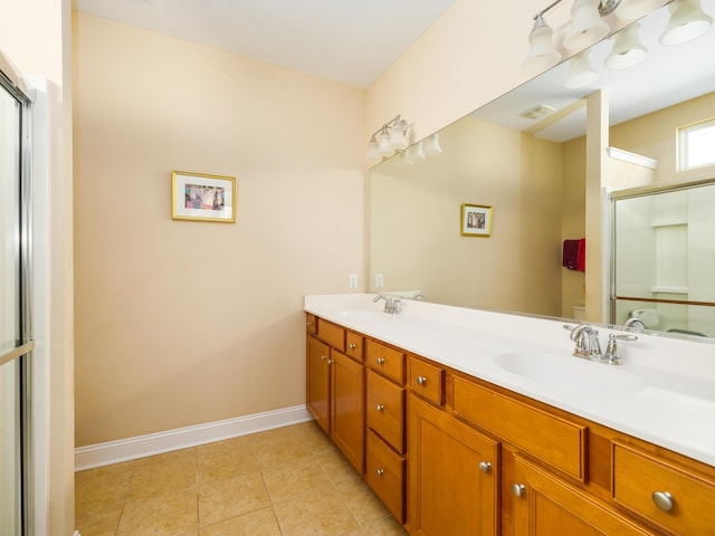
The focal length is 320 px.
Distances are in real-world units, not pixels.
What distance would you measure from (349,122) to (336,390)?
6.72ft

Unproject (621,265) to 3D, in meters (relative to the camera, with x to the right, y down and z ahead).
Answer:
(0.92, -0.01, 1.12)

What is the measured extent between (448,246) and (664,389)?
3.91 ft

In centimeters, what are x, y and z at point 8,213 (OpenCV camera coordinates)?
(-118, -18, 109)

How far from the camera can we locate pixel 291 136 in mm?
2416

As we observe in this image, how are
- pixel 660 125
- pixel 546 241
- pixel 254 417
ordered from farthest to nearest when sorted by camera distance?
pixel 254 417 > pixel 546 241 > pixel 660 125

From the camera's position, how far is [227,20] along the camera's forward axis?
193 cm

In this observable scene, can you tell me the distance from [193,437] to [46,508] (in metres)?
1.01

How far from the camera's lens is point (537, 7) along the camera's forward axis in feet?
4.33

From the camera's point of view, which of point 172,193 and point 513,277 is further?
point 172,193

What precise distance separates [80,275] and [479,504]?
2.27m

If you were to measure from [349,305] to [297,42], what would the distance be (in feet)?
6.14

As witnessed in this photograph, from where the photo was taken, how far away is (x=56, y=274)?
120 centimetres

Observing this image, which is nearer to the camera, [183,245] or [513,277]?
[513,277]

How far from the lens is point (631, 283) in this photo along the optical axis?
1.09 meters

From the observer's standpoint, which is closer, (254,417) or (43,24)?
(43,24)

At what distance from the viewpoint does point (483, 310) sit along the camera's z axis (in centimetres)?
164

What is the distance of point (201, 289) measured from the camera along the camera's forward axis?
2.15 meters

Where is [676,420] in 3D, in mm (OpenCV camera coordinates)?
(662, 316, 669)

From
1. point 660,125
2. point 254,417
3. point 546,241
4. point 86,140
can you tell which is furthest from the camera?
point 254,417

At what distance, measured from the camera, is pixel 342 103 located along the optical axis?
2605 mm

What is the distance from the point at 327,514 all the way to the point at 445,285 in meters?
1.32

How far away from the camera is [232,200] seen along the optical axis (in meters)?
2.21
